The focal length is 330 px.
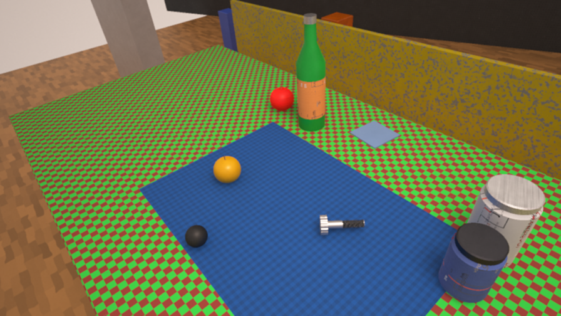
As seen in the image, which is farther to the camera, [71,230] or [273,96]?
[273,96]

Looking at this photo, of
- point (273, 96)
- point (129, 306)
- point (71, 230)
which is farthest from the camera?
point (273, 96)

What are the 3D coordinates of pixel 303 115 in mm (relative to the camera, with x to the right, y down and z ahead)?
(64, -117, 910)

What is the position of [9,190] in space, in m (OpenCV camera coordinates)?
(-1.770, 0.215, 2.176)

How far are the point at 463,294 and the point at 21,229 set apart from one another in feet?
7.38

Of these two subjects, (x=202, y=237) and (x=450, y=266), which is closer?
(x=450, y=266)

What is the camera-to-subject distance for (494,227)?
51.4 centimetres

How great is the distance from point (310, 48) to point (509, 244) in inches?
22.45

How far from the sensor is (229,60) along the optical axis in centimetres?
139.4

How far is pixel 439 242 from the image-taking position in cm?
61.6

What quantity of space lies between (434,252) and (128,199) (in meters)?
0.66

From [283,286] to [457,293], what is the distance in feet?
0.90

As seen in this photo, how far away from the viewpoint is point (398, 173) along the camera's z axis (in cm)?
77.1

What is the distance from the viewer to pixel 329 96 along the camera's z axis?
1.08 meters

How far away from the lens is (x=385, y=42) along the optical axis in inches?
39.79

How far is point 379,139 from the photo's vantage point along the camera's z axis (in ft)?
2.88

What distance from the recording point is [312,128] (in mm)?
928

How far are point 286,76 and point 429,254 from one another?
0.82 metres

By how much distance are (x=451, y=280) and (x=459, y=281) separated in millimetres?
17

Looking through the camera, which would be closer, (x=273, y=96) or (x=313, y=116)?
(x=313, y=116)

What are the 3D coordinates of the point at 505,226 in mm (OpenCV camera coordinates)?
(339, 103, 501)

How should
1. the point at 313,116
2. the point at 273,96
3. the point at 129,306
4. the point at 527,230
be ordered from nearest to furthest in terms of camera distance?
the point at 527,230
the point at 129,306
the point at 313,116
the point at 273,96

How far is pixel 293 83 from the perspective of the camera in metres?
1.18
